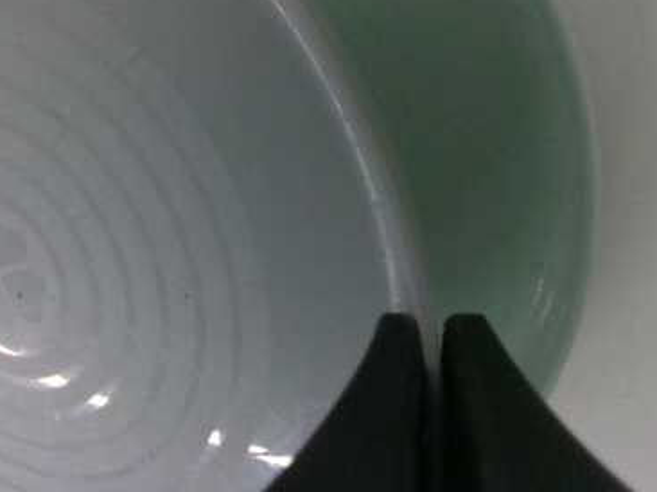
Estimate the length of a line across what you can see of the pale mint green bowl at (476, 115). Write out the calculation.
True size ~ 4.5 cm
Opposite edges: (377, 114), (557, 17)
Apparent size = sqrt((557 - 377)**2 + (114 - 17)**2) = 204 px
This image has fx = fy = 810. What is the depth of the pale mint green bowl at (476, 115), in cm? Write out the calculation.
Distance from the camera = focal length * true size / apparent size = 810 * 4.5 / 204 = 17.9 cm
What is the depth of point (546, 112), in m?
0.173
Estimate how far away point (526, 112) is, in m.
0.174
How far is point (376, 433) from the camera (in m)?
0.085
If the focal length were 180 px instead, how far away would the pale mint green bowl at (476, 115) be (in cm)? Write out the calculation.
Distance from the camera = focal length * true size / apparent size = 180 * 4.5 / 204 = 4.0 cm
